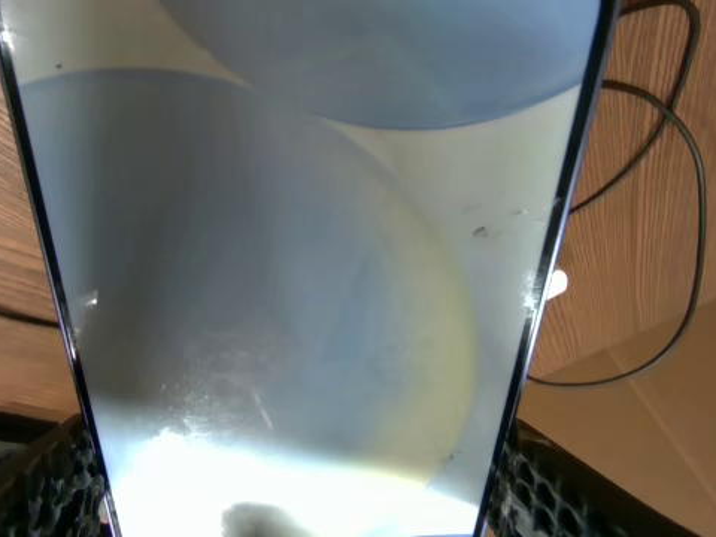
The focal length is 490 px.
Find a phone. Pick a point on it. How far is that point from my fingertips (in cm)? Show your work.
Where the fingertips would meet: pixel (299, 440), depth ≈ 9.5 cm
Phone: pixel (300, 157), depth ≈ 6.6 cm
Ahead = object depth − fingertip depth = 6.6 − 9.5 = -2.9 cm
Right of the fingertips ≈ 0.0 cm
Down from the fingertips ≈ -4.9 cm
Distance = √(ahead² + right² + down²) = √((-2.9)² + 0.0² + (-4.9)²) = 5.7 cm
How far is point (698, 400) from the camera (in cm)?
69.5
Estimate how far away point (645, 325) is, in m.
0.750
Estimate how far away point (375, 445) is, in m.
0.086
